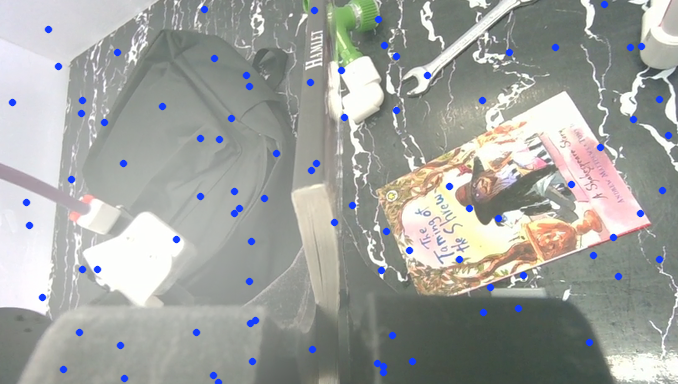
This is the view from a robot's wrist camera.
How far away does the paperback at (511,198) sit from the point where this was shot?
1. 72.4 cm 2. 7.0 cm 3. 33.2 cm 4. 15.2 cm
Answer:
3
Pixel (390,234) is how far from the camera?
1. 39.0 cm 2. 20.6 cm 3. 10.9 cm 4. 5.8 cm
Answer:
1
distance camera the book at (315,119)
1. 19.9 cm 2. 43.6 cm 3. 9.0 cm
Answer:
3
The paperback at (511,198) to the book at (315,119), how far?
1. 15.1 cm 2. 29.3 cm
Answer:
2
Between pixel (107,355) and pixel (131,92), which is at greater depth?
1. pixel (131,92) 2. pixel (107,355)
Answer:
1
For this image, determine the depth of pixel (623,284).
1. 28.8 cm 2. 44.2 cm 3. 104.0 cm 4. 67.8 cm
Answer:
1
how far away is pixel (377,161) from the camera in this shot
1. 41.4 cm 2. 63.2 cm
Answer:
1
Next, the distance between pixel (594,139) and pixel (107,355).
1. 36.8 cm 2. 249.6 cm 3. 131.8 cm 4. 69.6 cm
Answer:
1
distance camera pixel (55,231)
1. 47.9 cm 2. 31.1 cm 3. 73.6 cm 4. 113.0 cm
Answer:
3
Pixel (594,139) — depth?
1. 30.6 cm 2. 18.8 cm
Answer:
1
